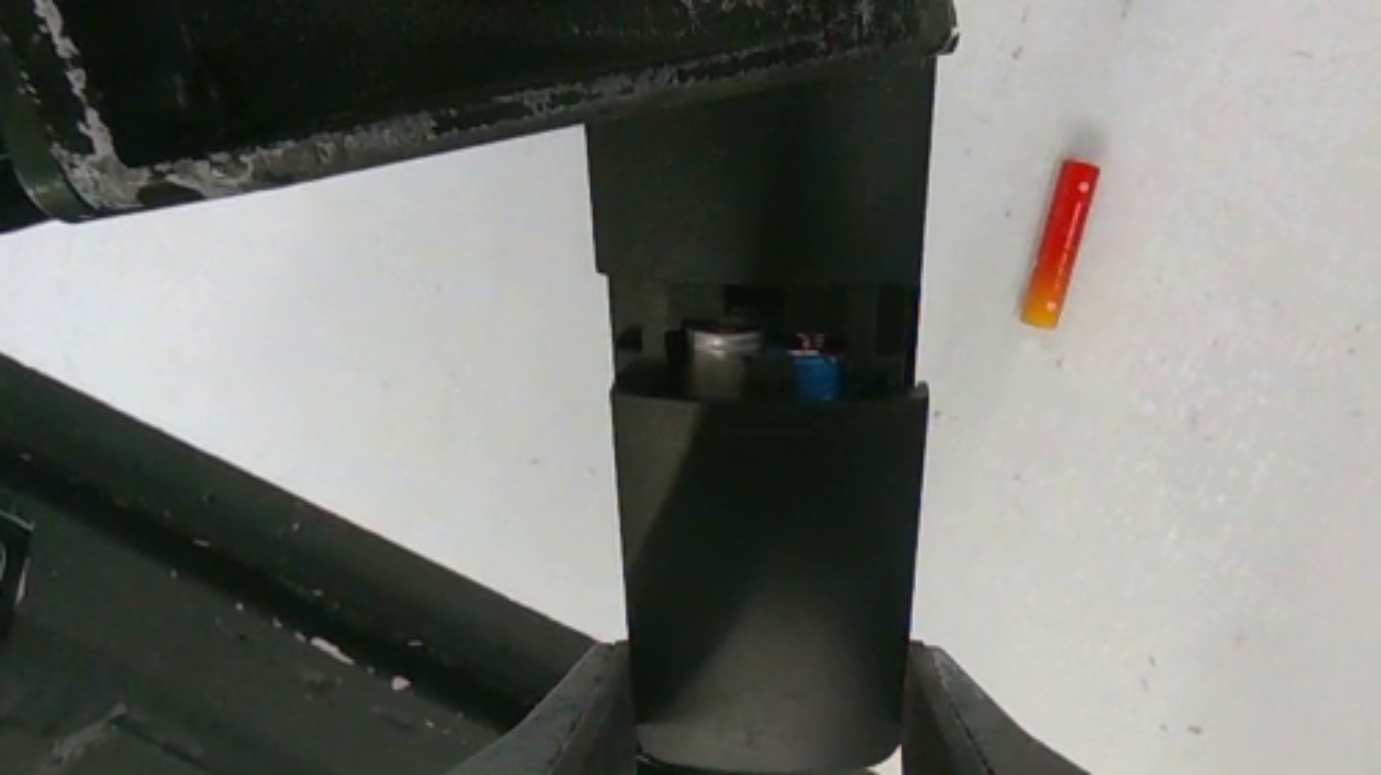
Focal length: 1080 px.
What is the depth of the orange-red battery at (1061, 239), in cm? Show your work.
Physical span: about 4.3 cm
Edge pixels: (1038, 327), (1082, 165)
Span in the image = sqrt((1082 - 1038)^2 + (327 - 165)^2) = 168 px
Distance from the camera = focal length * physical span / span in the image = 1080 * 4.3 / 168 = 27.6 cm
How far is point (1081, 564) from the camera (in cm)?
30.9
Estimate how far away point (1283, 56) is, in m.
0.273
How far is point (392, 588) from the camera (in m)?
0.351
